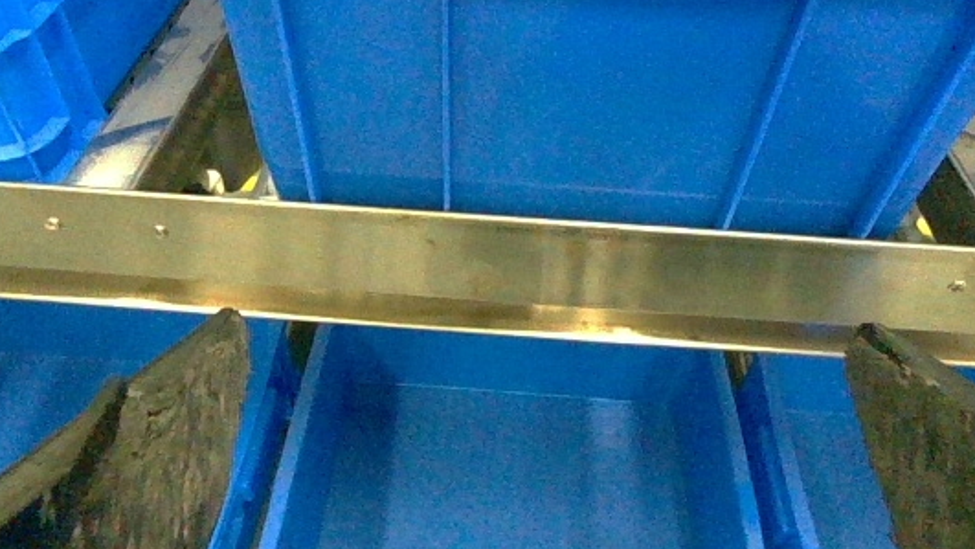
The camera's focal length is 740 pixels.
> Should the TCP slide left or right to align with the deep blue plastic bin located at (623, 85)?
Right.
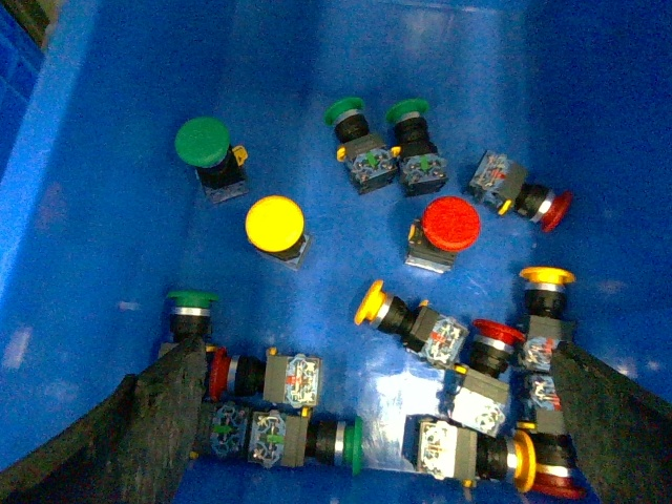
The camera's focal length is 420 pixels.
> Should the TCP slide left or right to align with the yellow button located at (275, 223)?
Left.
